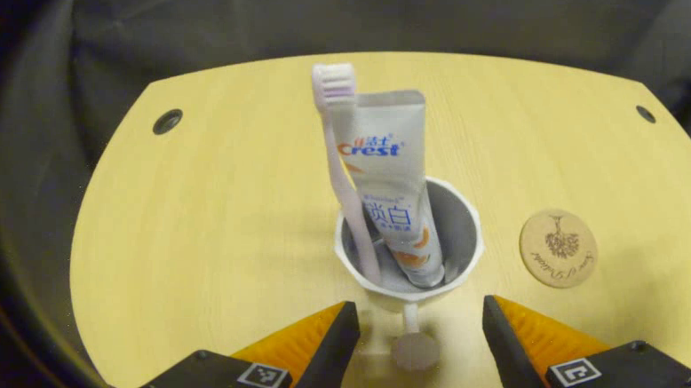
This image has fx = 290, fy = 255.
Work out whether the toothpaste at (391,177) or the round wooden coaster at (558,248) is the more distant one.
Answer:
round wooden coaster
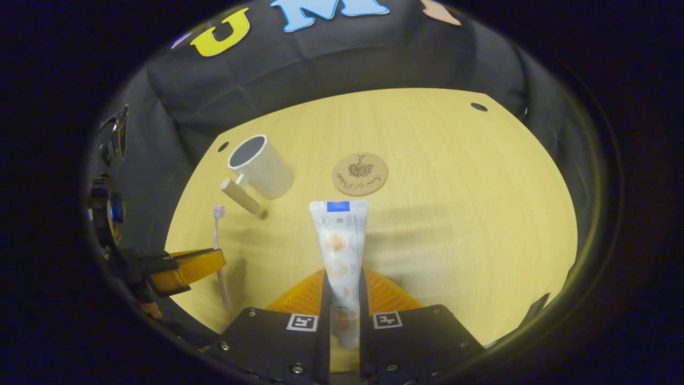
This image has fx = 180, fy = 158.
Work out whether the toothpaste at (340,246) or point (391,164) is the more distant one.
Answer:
point (391,164)
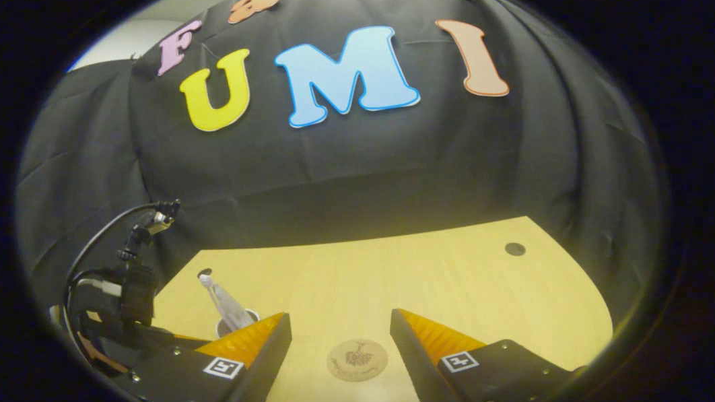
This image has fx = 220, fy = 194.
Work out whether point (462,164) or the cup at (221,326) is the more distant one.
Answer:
point (462,164)
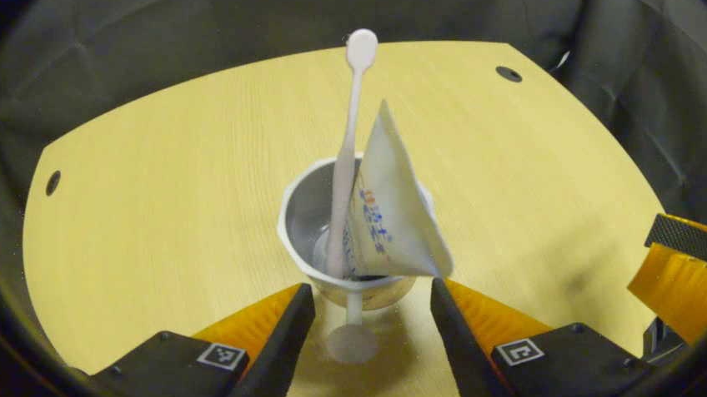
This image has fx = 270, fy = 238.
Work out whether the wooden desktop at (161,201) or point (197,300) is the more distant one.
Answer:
wooden desktop at (161,201)
